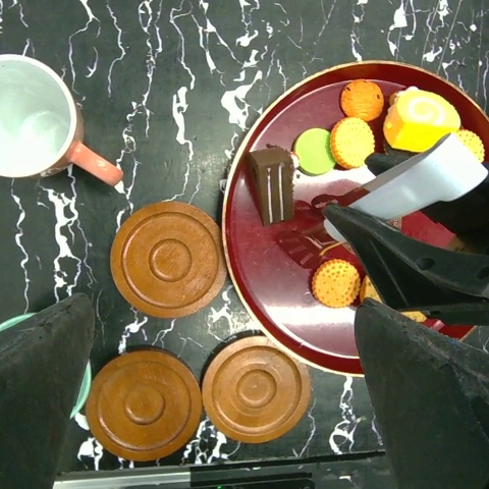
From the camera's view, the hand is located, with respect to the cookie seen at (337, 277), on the left.
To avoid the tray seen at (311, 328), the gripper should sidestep left.
